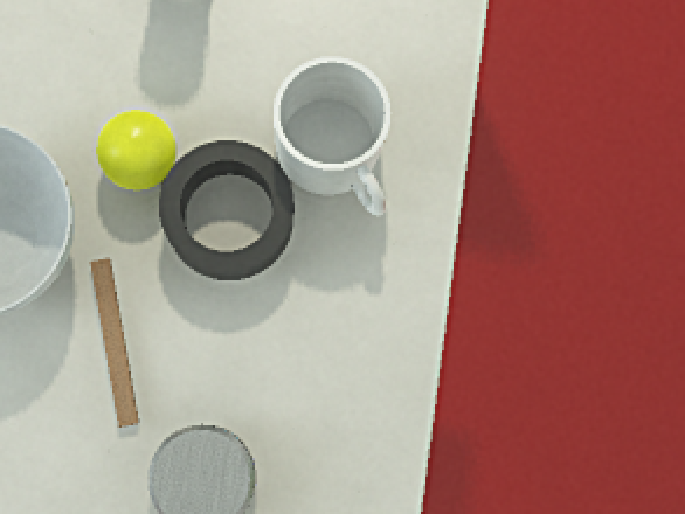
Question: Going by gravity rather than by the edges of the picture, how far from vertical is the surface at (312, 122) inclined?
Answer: 90 deg

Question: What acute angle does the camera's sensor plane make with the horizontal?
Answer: 10 deg

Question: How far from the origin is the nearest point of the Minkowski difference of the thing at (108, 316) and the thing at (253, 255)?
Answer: 5.3 cm

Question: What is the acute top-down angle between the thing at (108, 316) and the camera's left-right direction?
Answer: 78 deg

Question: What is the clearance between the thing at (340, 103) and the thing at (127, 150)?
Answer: 8.3 cm

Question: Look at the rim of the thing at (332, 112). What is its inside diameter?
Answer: 8.3 cm

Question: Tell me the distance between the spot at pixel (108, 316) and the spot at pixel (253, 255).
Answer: 13.6 cm

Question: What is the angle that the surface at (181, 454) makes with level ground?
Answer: 0 deg

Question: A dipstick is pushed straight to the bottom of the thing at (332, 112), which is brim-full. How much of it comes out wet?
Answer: 8.9 cm

